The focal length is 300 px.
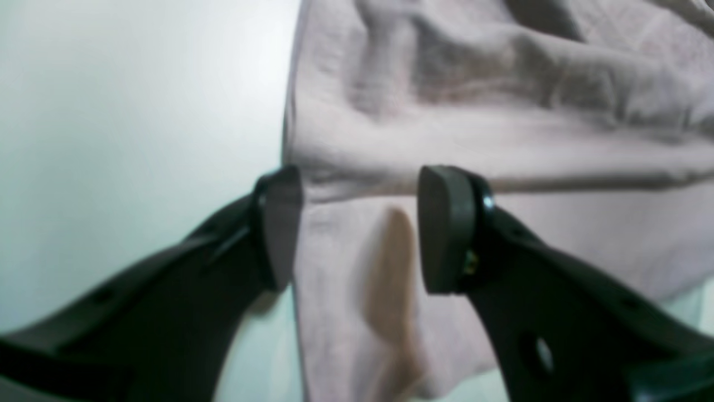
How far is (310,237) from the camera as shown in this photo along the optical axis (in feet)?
0.387

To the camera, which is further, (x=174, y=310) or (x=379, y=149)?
(x=379, y=149)

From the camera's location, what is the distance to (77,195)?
0.101 meters

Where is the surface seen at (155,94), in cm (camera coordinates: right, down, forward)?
(-7.5, -4.0, 10.8)

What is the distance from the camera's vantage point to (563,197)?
16.0 cm

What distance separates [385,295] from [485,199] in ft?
0.192

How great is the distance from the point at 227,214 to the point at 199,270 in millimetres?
22

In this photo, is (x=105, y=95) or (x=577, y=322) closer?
(x=577, y=322)

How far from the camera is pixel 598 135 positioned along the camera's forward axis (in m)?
0.169

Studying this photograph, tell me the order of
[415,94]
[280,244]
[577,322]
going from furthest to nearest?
[415,94] → [280,244] → [577,322]

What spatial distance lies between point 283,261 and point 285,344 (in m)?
0.046

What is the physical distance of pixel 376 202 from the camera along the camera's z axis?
0.410ft

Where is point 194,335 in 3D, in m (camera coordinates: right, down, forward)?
(-0.038, 0.030, 0.068)

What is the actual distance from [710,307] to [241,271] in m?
0.309

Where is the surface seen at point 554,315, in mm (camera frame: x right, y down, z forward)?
(40, 23, 63)

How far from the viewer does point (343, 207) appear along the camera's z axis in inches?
4.83

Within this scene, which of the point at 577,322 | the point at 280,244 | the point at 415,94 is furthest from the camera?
the point at 415,94

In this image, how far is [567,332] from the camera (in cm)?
6.0

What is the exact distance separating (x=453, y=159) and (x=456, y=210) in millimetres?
61

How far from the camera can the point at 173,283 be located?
61 mm

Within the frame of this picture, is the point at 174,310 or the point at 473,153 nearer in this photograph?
the point at 174,310

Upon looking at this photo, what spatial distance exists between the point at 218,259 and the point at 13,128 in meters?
0.089

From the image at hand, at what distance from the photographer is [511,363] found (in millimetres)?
78
